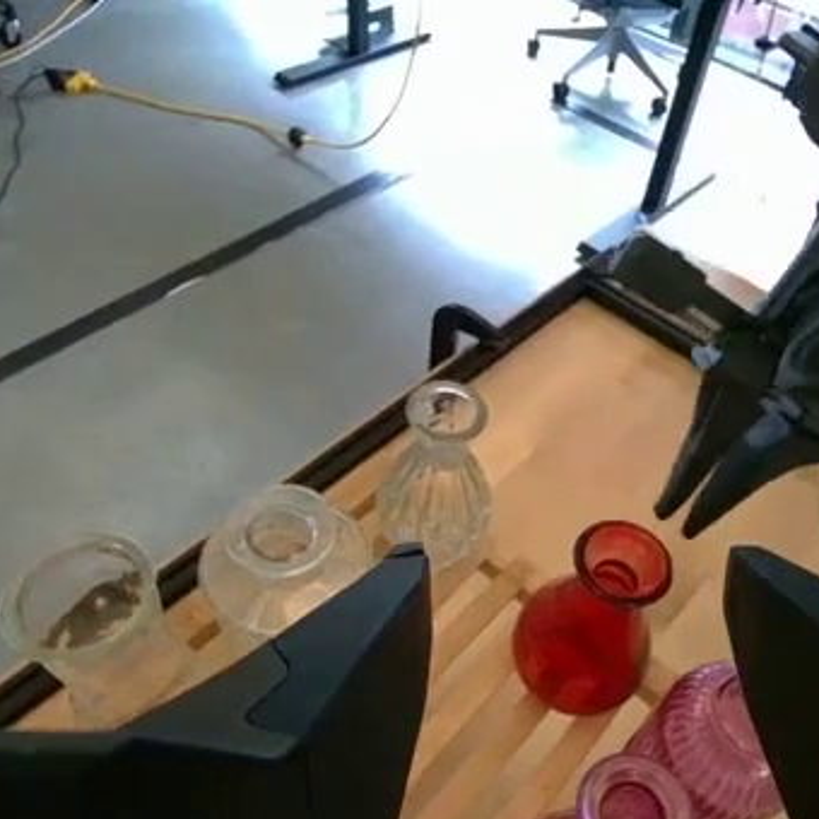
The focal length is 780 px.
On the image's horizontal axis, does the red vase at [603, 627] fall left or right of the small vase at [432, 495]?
right
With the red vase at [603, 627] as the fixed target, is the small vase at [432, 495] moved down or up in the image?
down
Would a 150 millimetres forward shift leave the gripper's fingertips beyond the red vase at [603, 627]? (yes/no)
no
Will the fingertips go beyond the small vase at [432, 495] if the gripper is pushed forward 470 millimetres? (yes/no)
yes
